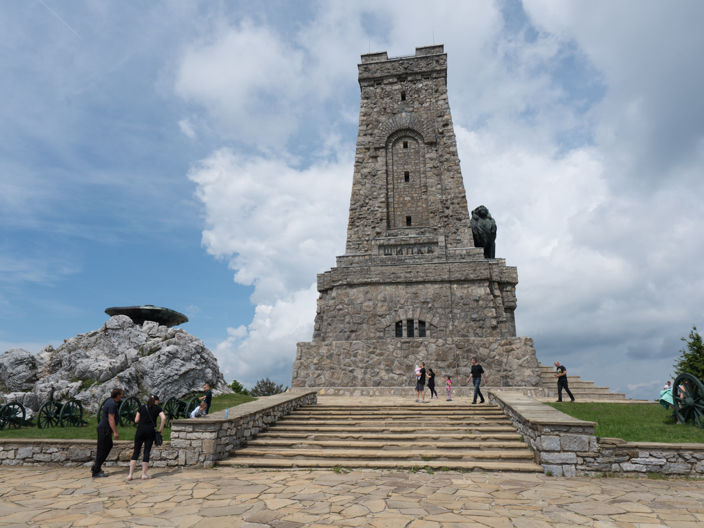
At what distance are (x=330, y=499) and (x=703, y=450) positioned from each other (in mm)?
5731

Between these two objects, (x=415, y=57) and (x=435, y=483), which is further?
(x=415, y=57)

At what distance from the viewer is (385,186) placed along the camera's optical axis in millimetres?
20818

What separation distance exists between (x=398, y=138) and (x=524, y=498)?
18931mm

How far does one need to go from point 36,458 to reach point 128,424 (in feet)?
7.36

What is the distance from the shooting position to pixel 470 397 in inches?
539

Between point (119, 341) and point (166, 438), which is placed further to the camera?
point (119, 341)

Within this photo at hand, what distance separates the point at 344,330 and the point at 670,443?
12201 mm

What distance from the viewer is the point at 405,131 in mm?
21630

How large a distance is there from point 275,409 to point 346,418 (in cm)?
173

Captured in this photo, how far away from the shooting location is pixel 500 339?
49.3 ft

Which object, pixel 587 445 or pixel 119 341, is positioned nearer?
pixel 587 445

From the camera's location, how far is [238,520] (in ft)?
15.5

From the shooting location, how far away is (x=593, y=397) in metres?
14.3

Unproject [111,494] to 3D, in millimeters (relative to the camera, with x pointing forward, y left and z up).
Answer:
(5990, 3421, -3278)

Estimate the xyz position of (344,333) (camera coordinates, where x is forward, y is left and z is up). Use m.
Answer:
(17.41, 0.31, -2.88)

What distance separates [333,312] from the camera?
17.9m

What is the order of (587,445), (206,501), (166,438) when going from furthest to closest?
(166,438) → (587,445) → (206,501)

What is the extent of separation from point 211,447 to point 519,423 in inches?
231

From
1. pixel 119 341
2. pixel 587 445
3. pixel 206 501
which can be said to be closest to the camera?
pixel 206 501

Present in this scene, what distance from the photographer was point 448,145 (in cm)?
2071

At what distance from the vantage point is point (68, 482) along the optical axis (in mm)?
6825

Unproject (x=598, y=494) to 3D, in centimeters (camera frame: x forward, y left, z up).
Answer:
(550, -331, -308)
